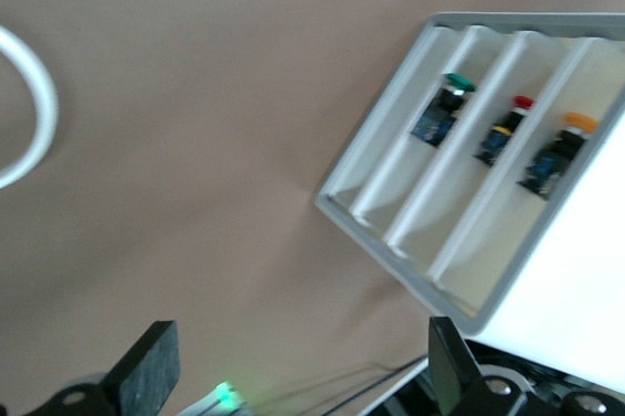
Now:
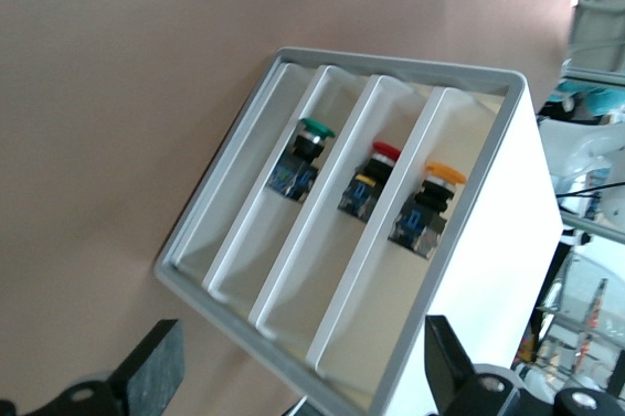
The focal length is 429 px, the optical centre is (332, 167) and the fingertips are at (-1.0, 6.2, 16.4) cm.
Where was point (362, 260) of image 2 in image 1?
[487, 196]
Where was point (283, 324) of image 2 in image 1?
[414, 251]
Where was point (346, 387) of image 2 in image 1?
[459, 301]
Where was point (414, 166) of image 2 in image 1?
[550, 115]
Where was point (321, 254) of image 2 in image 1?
[454, 196]
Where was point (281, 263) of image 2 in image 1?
[414, 197]
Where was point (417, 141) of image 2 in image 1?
[553, 90]
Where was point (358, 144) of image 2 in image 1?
[498, 97]
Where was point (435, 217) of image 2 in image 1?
[567, 165]
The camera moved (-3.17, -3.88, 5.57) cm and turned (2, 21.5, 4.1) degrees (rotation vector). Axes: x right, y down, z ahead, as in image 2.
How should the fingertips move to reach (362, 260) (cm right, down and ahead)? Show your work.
Match in image 1: (487, 196)
Lens distortion: small
Without the rotation = (487, 196) rotated by (-2, -21.5, -4.1) degrees = (322, 204)
Shift in y = 204 − 260 = -56 px
Pixels from centre = 204 − 167 = 37 px
Depth = (focal length × move down − pixels from centre × move ahead) / shift = (429 × (-3.88) − 37 × 5.57) / (-56) = (-1664.52 − 206.09) / (-56) = -1870.61 / (-56) = 33.4 cm
Right of the camera = (x − centre x) × depth / focal length = (362 − 332) × 33.4 / 429 = 2.3 cm
Down from the camera = (y − centre y) × depth / focal length = (260 − 167) × 33.4 / 429 = 7.2 cm
From the fingertips = (right, down, depth) − fingertips = (2.3, 7.2, 33.4) − (-1.0, 6.2, 16.4) = (3.3, 1.0, 17.0) cm
Between the fingers? no
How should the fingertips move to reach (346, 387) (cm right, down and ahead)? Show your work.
Match in image 1: (459, 301)
Lens distortion: small
Without the rotation = (459, 301) rotated by (-2, -21.5, -4.1) degrees = (304, 308)
Shift in y = 308 − 387 = -79 px
Pixels from centre = 308 − 167 = 141 px
Depth = (focal length × move down − pixels from centre × move ahead) / shift = (429 × (-3.88) − 141 × 5.57) / (-79) = (-1664.52 − 785.37) / (-79) = -2449.89 / (-79) = 31.0 cm
Right of the camera ≈ 1.0 cm
Down from the camera ≈ 16.1 cm
From the fingertips = (right, down, depth) − fingertips = (1.0, 16.1, 31.0) − (-1.0, 6.2, 16.4) = (2.0, 9.9, 14.6) cm
Between the fingers? no
